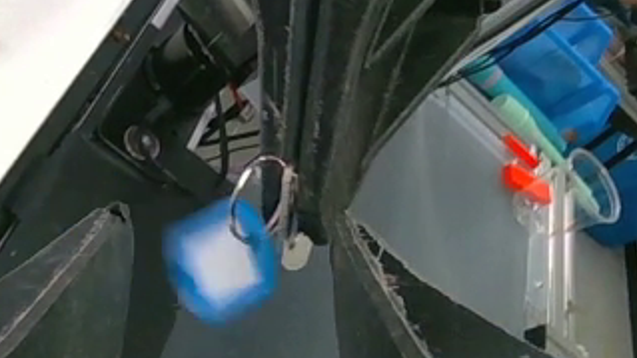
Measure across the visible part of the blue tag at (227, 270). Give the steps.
Physical span ≈ 2.2 cm
Edges: (198, 214), (247, 308)
Span in the image = √((247 − 198)² + (308 − 214)²) = 106 px
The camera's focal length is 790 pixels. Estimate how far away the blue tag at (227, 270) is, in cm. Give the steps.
Distance = focal length × physical span / span in the image = 790 × 2.2 / 106 = 16.4 cm
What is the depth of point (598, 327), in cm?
249.7
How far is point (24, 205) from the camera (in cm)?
53.3
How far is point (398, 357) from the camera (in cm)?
8.2
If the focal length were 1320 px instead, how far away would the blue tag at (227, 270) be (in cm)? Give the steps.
Distance = focal length × physical span / span in the image = 1320 × 2.2 / 106 = 27.4 cm
